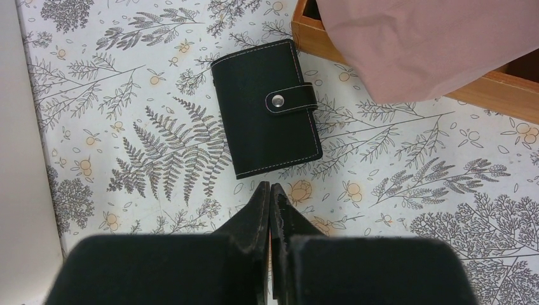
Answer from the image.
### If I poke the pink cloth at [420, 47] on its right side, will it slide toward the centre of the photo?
yes

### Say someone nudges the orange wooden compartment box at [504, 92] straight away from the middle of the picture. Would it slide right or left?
right

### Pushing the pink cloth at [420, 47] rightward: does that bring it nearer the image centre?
no

